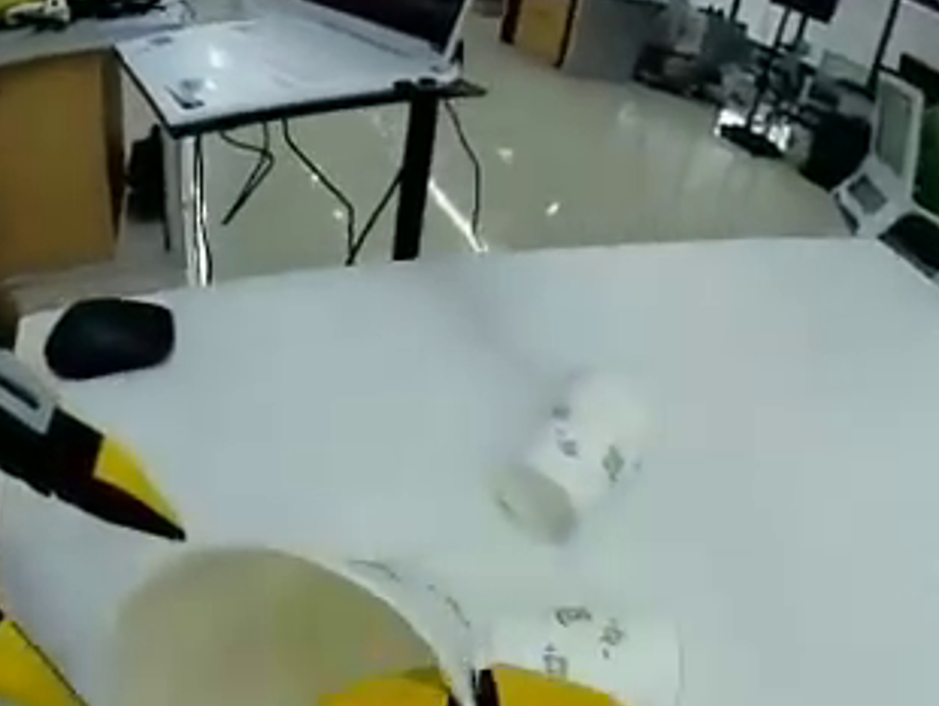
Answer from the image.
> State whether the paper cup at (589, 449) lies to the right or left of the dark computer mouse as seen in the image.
right
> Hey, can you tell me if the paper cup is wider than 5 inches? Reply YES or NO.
NO
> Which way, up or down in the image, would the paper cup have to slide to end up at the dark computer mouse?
up
